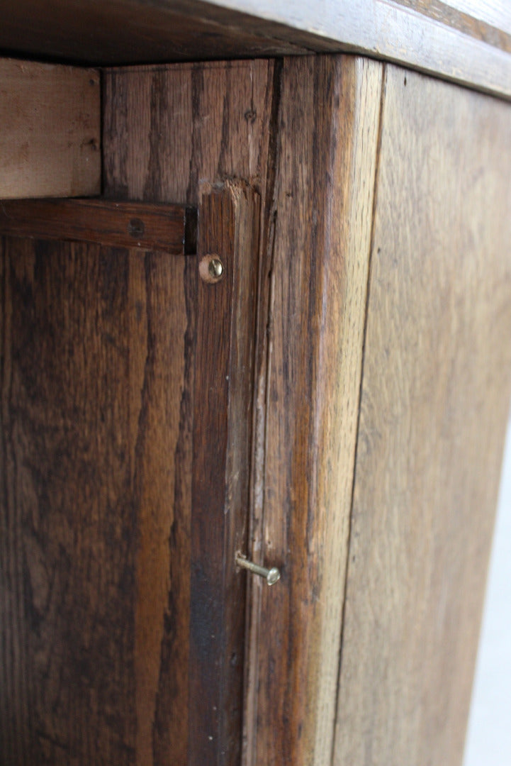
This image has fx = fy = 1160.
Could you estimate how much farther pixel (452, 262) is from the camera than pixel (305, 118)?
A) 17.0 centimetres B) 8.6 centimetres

B

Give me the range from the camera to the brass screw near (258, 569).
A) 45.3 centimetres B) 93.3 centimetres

A

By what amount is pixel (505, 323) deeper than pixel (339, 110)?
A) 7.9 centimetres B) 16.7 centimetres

B

